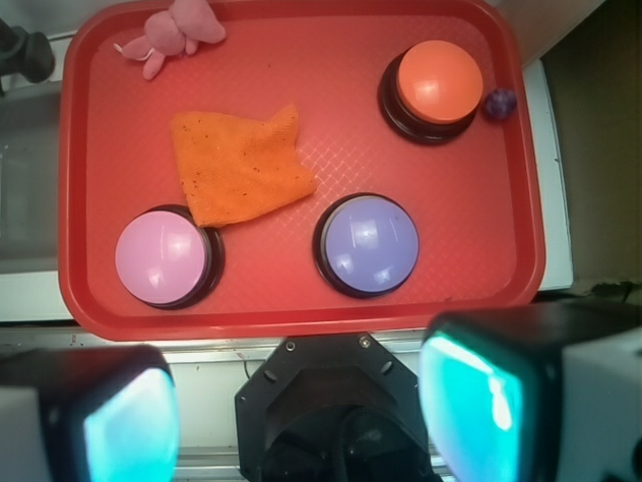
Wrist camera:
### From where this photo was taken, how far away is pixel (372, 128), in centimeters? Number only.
30.2

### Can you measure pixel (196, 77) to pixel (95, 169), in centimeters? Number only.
12.1

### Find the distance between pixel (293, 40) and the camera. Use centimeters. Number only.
30.4

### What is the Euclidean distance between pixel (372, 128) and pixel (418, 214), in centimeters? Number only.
8.6

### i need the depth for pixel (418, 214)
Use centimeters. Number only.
29.7

